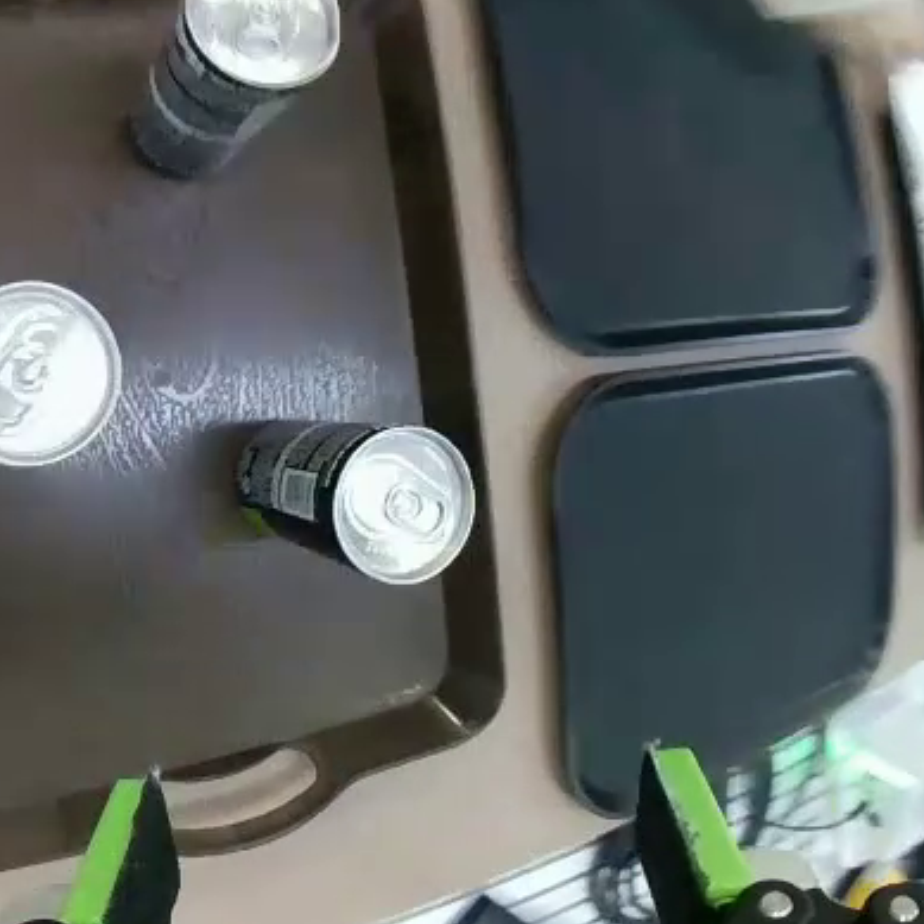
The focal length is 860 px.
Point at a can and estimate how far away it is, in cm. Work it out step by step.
Location: (376, 497)
Opposite edges: (352, 567), (359, 424)
Apparent size = sqrt((359 - 352)**2 + (567 - 424)**2) = 143 px
Physical size ~ 4.7 cm
Distance from the camera = focal length * physical size / apparent size = 860 * 4.7 / 143 = 28.3 cm
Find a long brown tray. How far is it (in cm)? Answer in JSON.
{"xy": [77, 625], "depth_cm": 35.9}
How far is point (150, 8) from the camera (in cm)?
33.4
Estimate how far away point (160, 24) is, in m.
0.337
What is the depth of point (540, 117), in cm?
42.2
